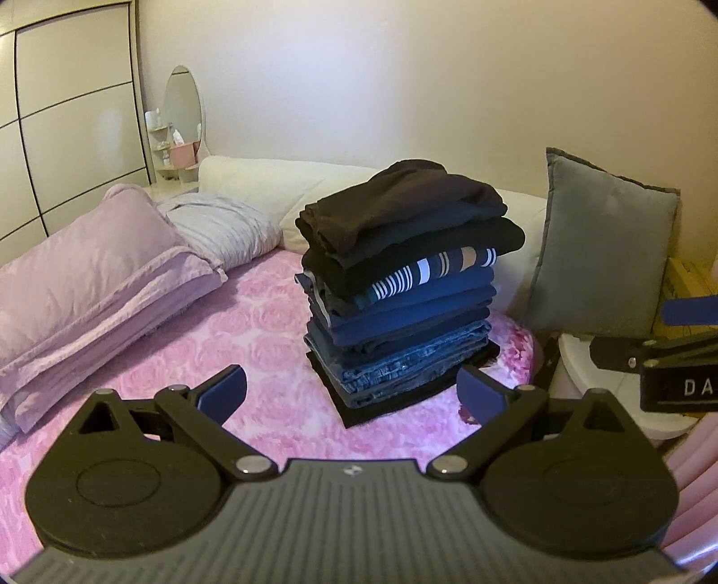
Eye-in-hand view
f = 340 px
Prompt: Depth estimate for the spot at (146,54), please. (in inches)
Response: 60.6 in

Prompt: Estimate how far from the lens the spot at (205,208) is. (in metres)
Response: 1.225 m

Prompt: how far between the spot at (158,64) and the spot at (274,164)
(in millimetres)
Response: 1373 mm

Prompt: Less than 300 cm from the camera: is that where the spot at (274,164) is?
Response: Yes

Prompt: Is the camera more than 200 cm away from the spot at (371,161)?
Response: No

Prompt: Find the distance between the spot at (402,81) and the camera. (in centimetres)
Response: 91.2 cm

